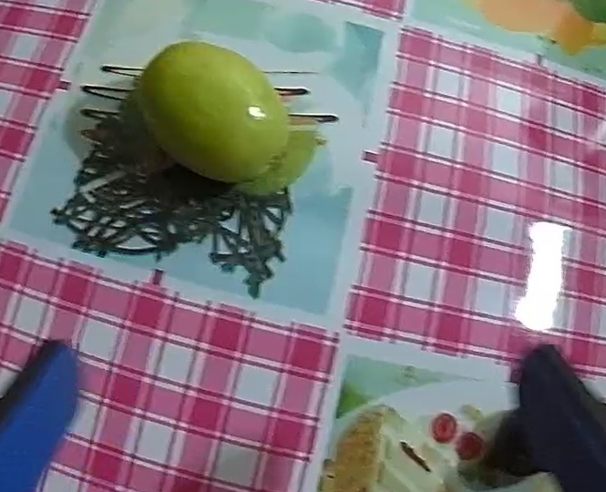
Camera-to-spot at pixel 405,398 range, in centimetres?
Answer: 17.6
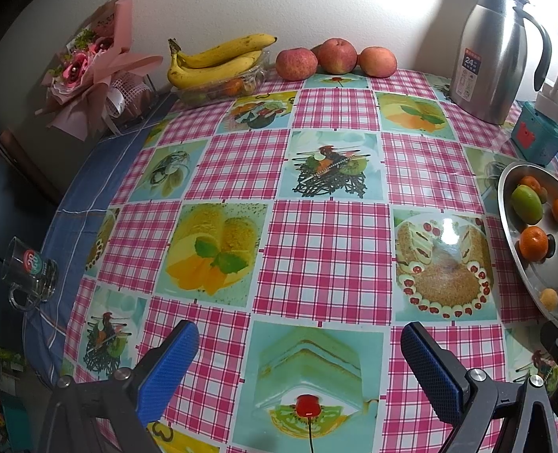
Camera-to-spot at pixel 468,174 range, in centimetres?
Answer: 23.7
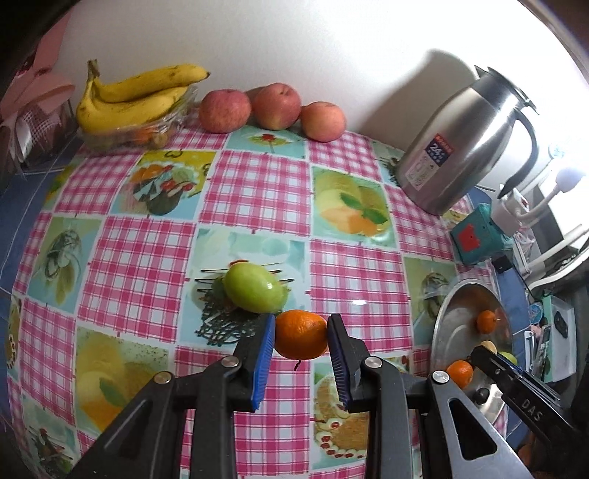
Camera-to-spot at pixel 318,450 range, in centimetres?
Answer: 15.6
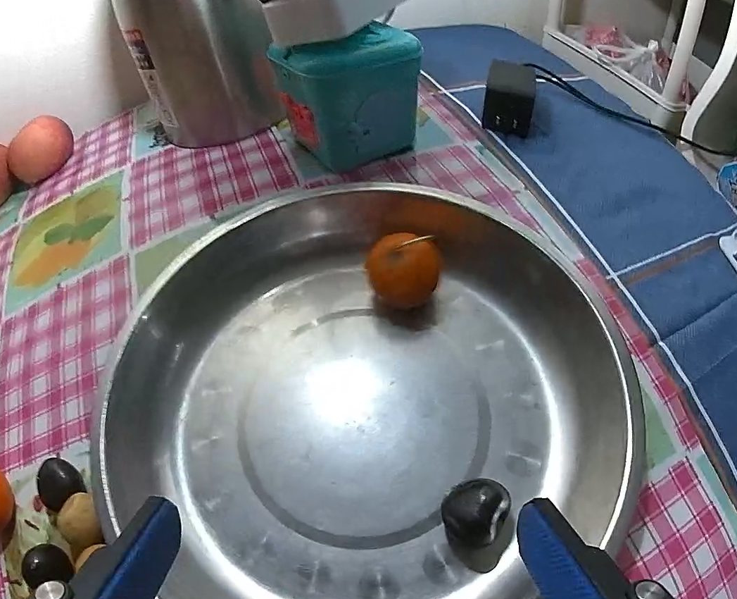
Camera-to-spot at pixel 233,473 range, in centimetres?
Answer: 17.4
